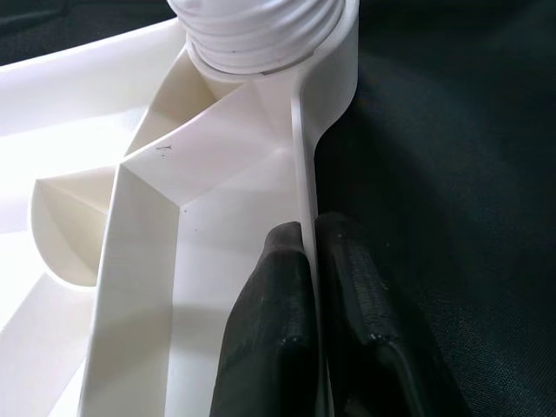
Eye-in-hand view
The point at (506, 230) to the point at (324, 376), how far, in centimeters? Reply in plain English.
Approximately 7.0 centimeters.
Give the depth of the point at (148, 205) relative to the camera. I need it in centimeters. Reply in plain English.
Close to 12.9 centimeters.
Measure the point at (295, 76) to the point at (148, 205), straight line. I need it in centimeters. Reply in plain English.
About 7.0 centimeters apart.
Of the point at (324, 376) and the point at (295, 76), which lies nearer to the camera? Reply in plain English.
Closer: the point at (324, 376)
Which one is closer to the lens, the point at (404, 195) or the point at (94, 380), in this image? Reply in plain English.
It's the point at (94, 380).
